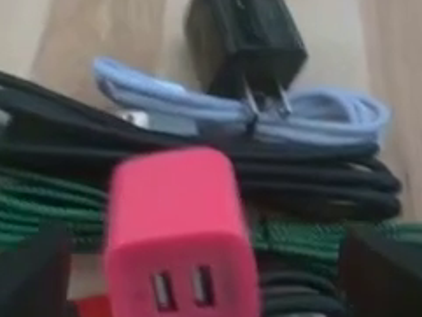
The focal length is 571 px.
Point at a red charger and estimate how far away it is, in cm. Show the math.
Pixel: (177, 249)
Opposite edges: (103, 262), (249, 240)
Size in pixels = √((249 − 103)² + (262 − 240)²) = 148 px
Real size ≈ 3.2 cm
Distance from the camera = focal length × real size ÷ size in pixels = 571 × 3.2 ÷ 148 = 12.3 cm
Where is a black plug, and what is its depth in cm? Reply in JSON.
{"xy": [244, 35], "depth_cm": 19.4}
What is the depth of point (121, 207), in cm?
13.2
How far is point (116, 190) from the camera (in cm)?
14.2
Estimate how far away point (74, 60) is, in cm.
21.7
